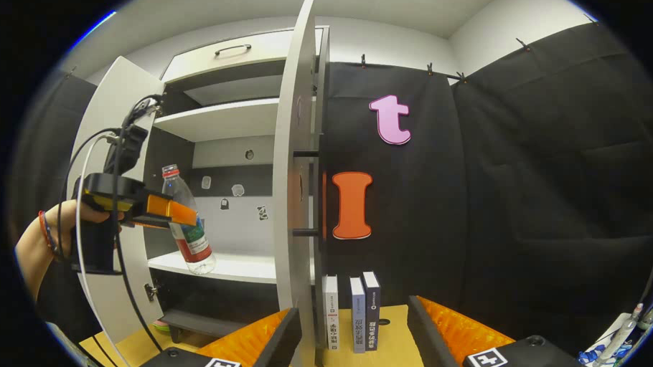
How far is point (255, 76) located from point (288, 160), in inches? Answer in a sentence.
The direct distance between point (255, 76) and point (288, 160) works out to 23.7 in.
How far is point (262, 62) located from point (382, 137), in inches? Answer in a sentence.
The direct distance between point (262, 62) and point (382, 137) works out to 25.6 in.
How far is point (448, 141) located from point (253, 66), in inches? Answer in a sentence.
The direct distance between point (448, 141) and point (253, 66) works out to 37.2 in.
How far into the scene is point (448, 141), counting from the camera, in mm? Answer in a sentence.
Point (448, 141) has a depth from the camera of 1019 mm.
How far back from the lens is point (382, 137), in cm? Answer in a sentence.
From where the picture was taken, point (382, 137) is about 102.4 cm away.
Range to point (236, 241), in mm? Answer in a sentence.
Relative to the camera, point (236, 241) sits at a depth of 806 mm.
